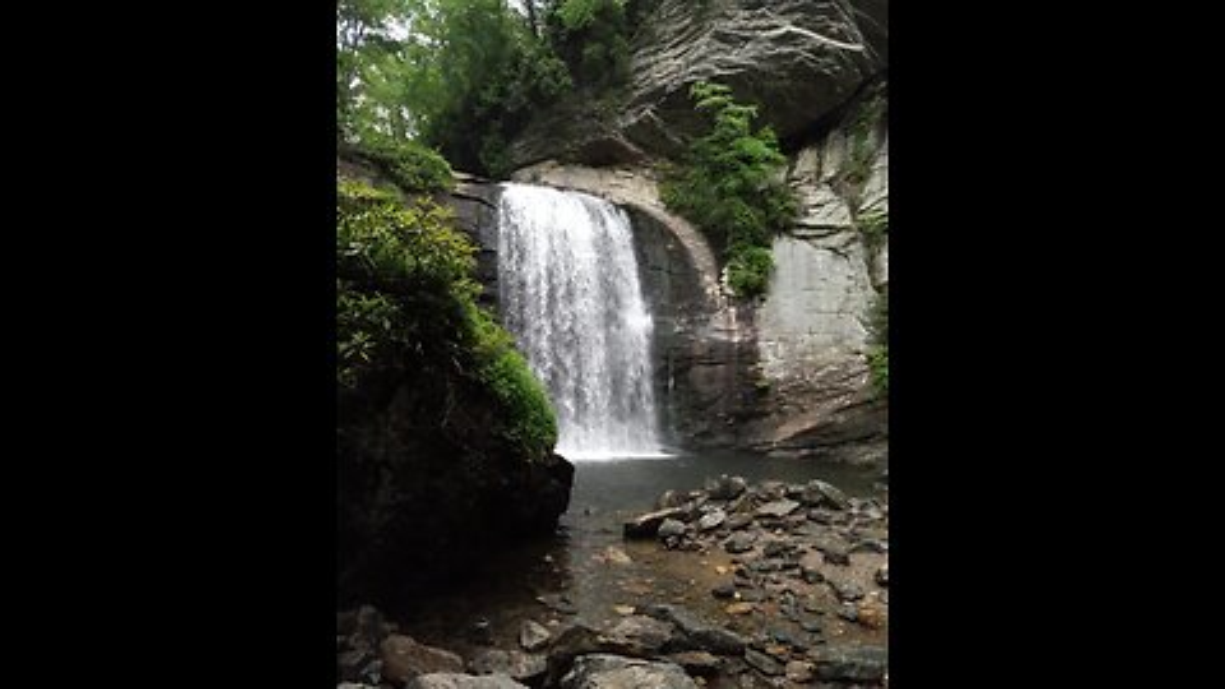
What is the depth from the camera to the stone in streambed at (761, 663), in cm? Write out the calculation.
Edge pixels: (744, 654), (784, 674)
Actual span across the line of sight ≈ 25.9 cm
Span in pixels = √((784 - 744)² + (674 - 654)²) = 45 px
Focal length ≈ 700 px
Depth = focal length × actual span / span in pixels = 700 × 25.9 / 45 = 402.9 cm
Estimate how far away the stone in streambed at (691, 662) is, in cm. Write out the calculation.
Edge pixels: (667, 657), (721, 663)
Actual span across the line of sight ≈ 30.6 cm
Span in pixels = √((721 - 667)² + (663 - 657)²) = 54 px
Depth = focal length × actual span / span in pixels = 700 × 30.6 / 54 = 396.7 cm
